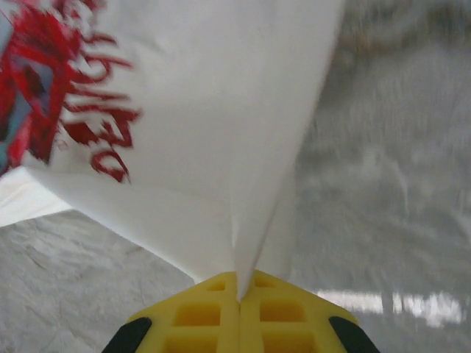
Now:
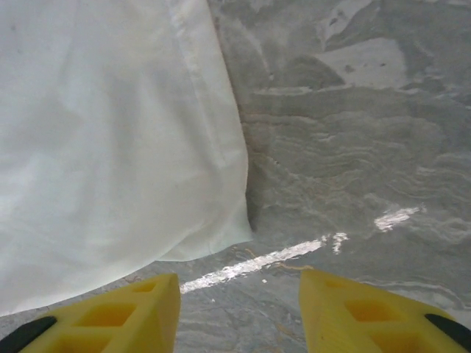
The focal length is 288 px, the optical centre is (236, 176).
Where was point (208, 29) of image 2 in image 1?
[368, 160]
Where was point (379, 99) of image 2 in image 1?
out of view
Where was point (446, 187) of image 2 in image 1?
out of view
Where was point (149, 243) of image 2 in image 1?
hidden
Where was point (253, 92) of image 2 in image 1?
[387, 218]
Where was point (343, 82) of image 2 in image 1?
[468, 241]
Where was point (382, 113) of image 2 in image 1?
out of view
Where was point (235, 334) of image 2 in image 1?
out of view
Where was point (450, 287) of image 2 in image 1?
out of view
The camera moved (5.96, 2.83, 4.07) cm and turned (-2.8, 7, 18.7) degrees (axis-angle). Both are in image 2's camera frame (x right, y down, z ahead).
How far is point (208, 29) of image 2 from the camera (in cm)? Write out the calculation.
Match in image 1: (368, 160)
Lens distortion: small
With the camera's turn undone = (368, 160) rotated by (2.8, -7, -18.7) degrees = (315, 113)
Shift in x = 315 - 208 = 107 px
Pixels from centre = 315 - 236 = 79 px
Depth = (focal length * move right - pixels from centre * move ahead) / shift = (288 * 5.96 - 79 * 4.07) / 107 = (1716.48 - 321.53) / 107 = 1394.95 / 107 = 13.0 cm
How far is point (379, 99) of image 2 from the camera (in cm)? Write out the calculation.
Match in image 1: out of view, so can't triangulate
Depth: about 11.9 cm
